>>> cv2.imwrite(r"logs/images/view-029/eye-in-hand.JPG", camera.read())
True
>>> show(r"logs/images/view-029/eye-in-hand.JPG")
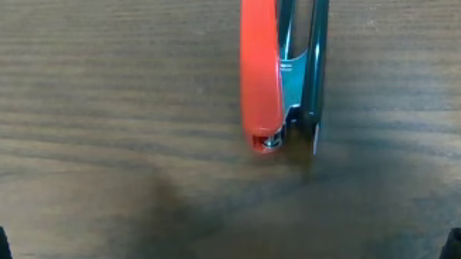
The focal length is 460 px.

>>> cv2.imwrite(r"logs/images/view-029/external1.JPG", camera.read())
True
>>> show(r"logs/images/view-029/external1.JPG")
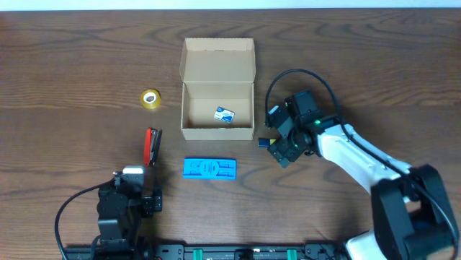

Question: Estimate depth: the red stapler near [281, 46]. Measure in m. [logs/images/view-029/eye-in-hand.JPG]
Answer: 0.190

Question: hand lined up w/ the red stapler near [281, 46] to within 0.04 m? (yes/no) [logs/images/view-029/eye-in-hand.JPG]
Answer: yes

